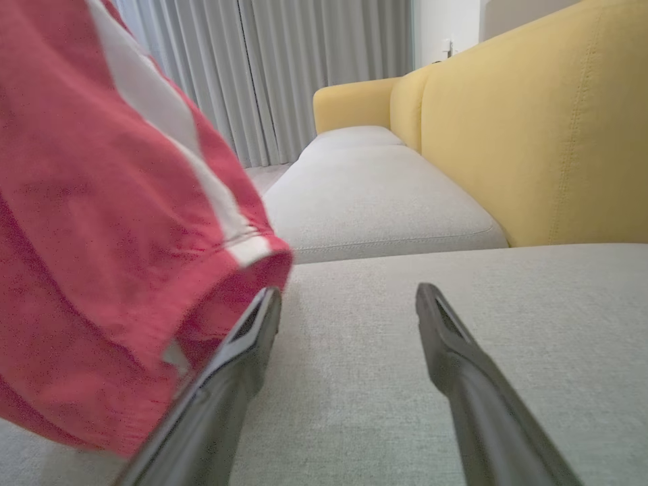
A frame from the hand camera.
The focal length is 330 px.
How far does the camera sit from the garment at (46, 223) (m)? 0.150 m
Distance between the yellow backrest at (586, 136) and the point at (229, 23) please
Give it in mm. 3667 mm
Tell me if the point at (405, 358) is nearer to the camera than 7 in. no
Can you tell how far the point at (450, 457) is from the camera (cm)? 16.9 cm
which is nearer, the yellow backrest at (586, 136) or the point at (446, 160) the yellow backrest at (586, 136)
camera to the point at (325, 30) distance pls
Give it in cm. 328.3 cm
